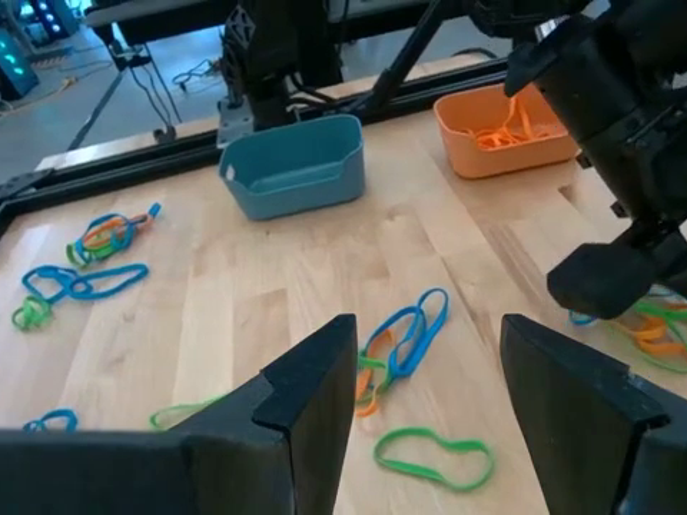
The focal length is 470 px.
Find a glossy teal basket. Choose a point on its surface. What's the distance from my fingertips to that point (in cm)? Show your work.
Where the fingertips would meet: pixel (431, 343), depth ≈ 11.0 cm
Glossy teal basket: pixel (291, 169), depth ≈ 55.5 cm
Forward = object depth − fingertip depth = 55.5 − 11.0 = 44.5 cm
Right of the fingertips ≈ -12.7 cm
Down from the fingertips ≈ -13.0 cm
Straight-line distance = √(forward² + right² + down²) = √(44.5² + (-12.7)² + (-13.0)²) = 48.1 cm
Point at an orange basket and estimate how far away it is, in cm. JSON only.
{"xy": [504, 133], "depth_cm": 52.6}
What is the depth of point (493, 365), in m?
0.324
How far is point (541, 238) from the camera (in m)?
0.414
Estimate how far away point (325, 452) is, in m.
0.075
